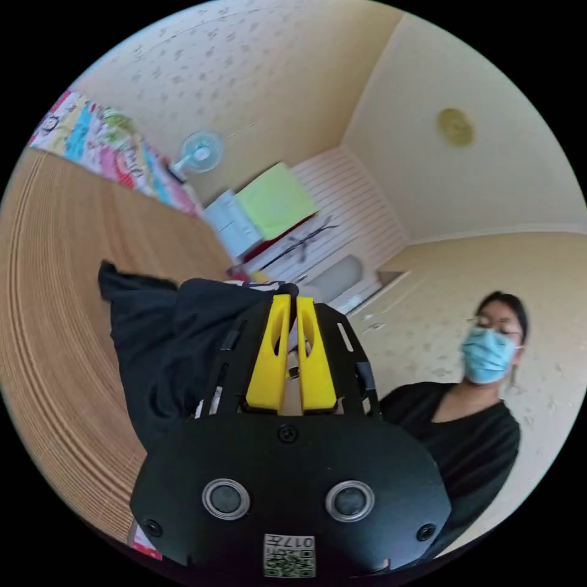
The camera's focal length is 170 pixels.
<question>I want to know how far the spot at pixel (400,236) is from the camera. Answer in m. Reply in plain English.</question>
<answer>Roughly 2.69 m from the viewpoint.</answer>
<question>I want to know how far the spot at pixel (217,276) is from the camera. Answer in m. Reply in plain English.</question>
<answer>Roughly 0.80 m from the viewpoint.</answer>
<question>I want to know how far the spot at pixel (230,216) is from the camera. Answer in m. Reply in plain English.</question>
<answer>Roughly 1.97 m from the viewpoint.</answer>
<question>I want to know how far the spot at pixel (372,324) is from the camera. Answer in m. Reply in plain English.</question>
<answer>Roughly 1.48 m from the viewpoint.</answer>
